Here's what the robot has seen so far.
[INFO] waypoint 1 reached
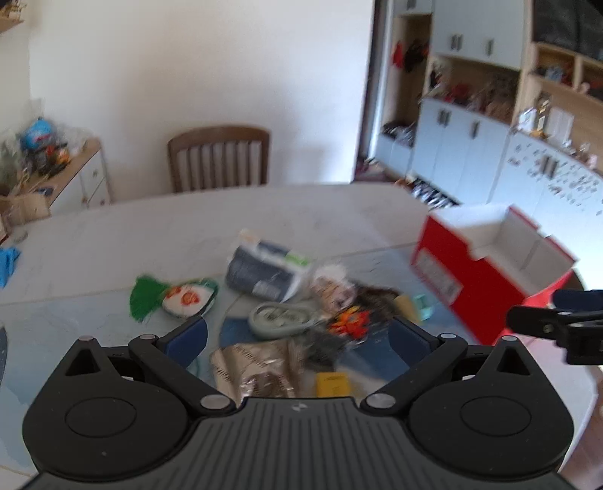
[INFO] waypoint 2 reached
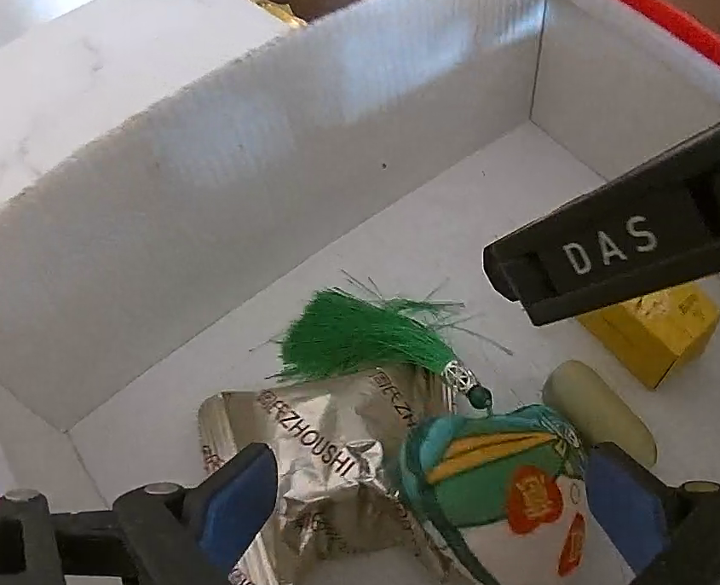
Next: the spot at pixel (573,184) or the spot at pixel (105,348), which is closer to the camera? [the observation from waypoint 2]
the spot at pixel (105,348)

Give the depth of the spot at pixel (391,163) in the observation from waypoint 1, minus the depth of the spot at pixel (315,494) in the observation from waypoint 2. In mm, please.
2711 mm

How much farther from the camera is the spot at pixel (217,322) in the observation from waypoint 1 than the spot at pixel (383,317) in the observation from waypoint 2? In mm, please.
95 mm

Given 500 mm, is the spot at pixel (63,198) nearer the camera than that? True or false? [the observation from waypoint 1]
false

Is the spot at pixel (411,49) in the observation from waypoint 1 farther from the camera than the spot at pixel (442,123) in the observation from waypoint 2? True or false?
true

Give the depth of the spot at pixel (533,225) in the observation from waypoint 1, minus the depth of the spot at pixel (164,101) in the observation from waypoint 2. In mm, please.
237 mm

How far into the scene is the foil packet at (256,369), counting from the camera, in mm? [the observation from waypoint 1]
247 mm

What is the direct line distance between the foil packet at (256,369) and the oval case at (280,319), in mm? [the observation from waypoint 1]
96 mm

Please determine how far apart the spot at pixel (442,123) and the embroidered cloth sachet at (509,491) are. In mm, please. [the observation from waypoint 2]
174 mm

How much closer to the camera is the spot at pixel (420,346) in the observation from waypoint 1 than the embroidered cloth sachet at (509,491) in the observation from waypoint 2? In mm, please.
62 mm

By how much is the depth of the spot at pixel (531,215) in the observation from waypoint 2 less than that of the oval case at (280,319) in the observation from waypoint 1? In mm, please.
52 mm

